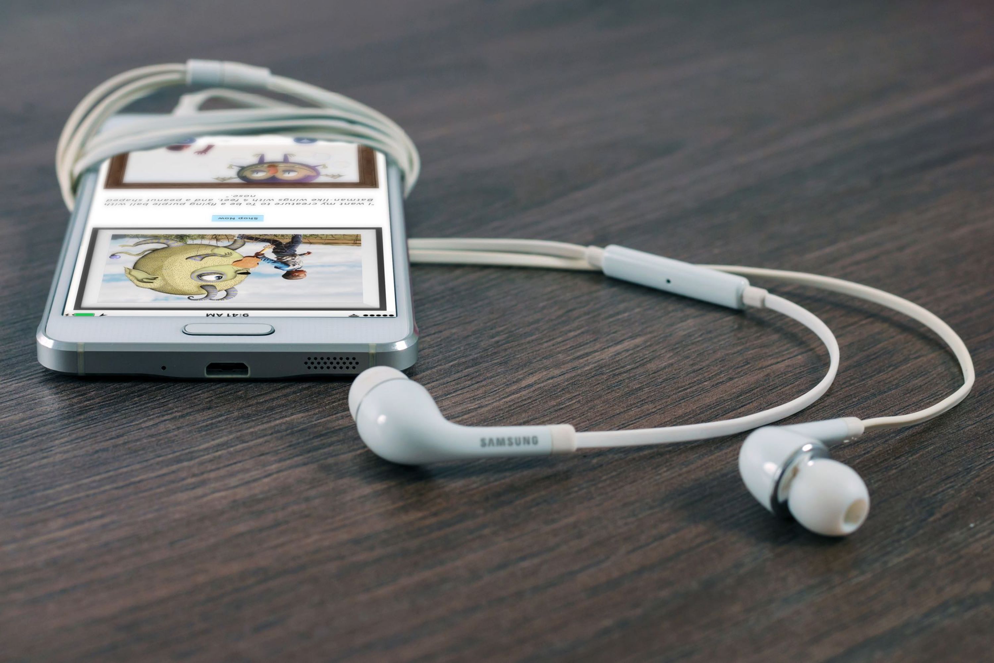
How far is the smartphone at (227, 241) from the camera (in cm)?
44.3
